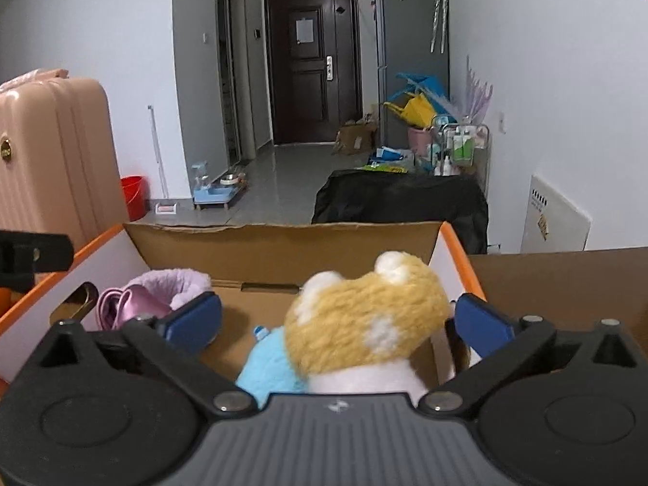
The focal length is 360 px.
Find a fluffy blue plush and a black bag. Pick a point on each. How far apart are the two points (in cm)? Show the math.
Fluffy blue plush: pixel (267, 371), depth ≈ 19.7 cm
Black bag: pixel (358, 196), depth ≈ 107.5 cm
Gap in the image plane ≈ 17.0 cm
Depth gap = 107.5 - 19.7 = 87.8 cm
Total distance = √(gap in the image plane² + depth gap²) = √(17.0² + 87.8²) = 89.4 cm
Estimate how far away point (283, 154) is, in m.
4.229
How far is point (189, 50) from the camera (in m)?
2.456
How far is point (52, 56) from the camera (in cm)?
221.4
